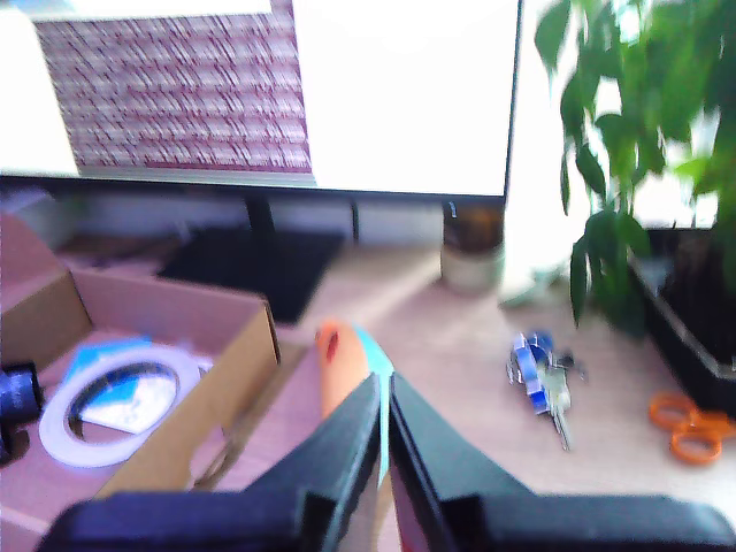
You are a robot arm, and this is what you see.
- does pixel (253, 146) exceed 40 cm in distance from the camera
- Yes.
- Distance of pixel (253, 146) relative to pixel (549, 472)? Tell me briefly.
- About 35.9 cm apart.
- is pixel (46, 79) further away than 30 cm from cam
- Yes.
